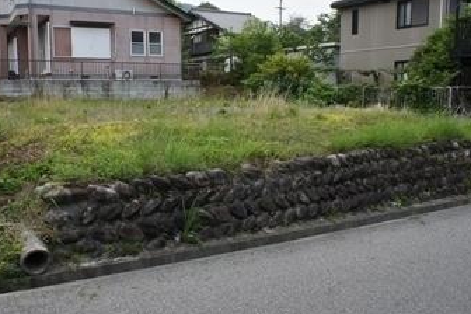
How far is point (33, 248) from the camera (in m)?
3.825
